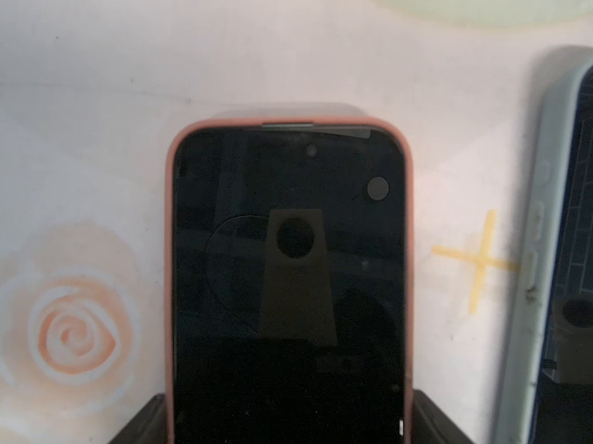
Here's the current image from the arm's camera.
Moving straight along its axis, the tool tip reaches the level of the slim pink-cased phone at 329,120 after 3.4 cm.
The TCP must translate sideways to align with the slim pink-cased phone at 329,120, by 1.3 cm right.
